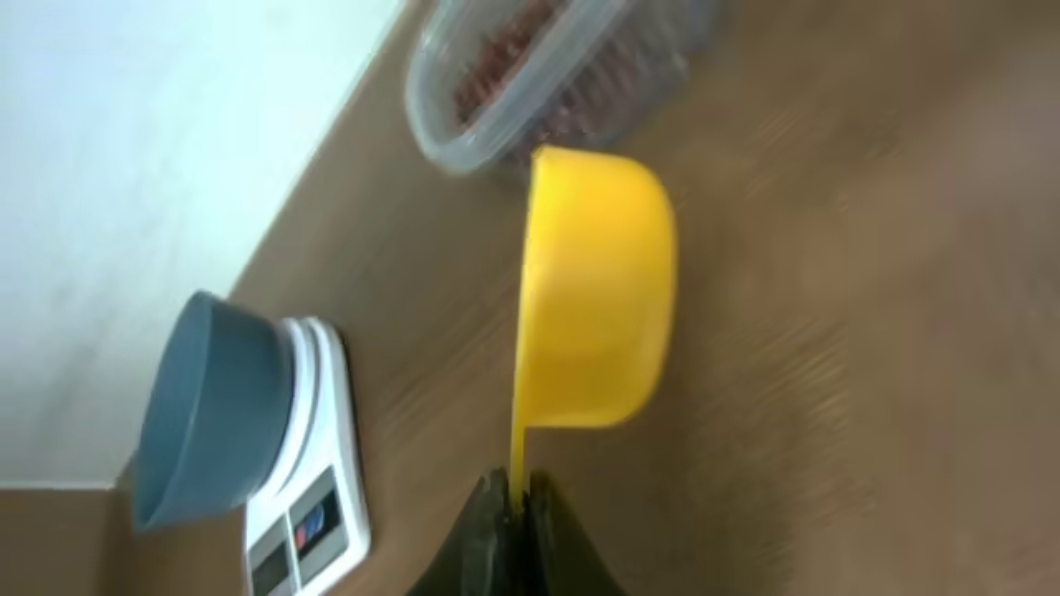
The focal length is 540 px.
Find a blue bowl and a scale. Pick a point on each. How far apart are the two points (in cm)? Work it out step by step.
Blue bowl: at (219, 408), depth ≈ 33.4 cm
Scale: at (307, 535), depth ≈ 35.9 cm
Offset in the image plane ≈ 10.1 cm
Depth offset = 35.9 − 33.4 = 2.5 cm
Distance = √(offset in the image plane² + depth offset²) = √(10.1² + 2.5²) = 10.4 cm
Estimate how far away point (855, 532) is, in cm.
15.5
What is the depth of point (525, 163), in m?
0.254
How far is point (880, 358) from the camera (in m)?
0.162
